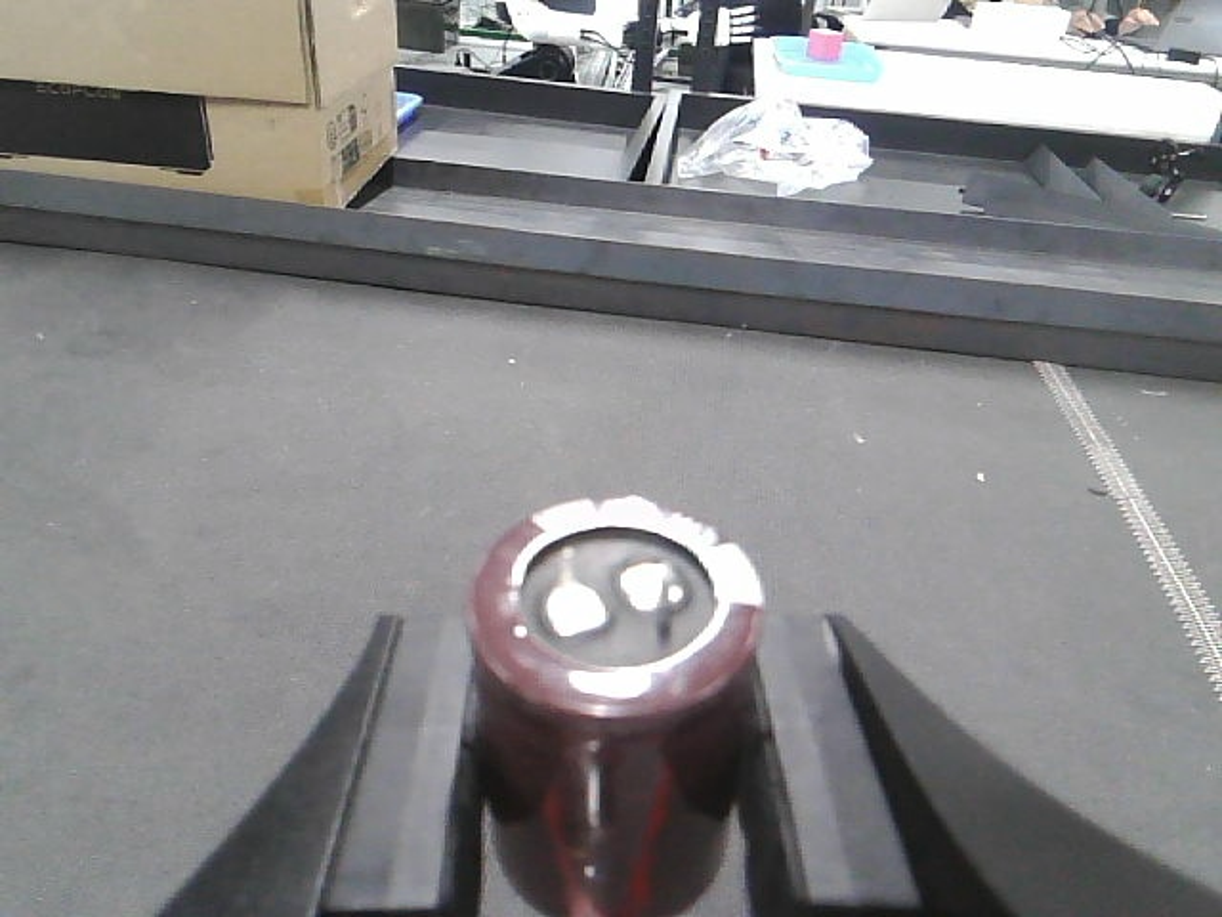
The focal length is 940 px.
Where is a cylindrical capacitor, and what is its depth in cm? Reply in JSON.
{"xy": [613, 619], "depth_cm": 9.5}
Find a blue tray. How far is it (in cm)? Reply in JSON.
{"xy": [860, 65], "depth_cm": 212.7}
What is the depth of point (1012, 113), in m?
1.99
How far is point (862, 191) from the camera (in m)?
1.58
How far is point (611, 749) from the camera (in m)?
0.09
